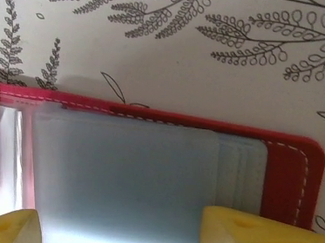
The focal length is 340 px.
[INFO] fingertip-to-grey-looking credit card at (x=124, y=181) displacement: 0.1cm right, 0.7cm up and 0.9cm forward
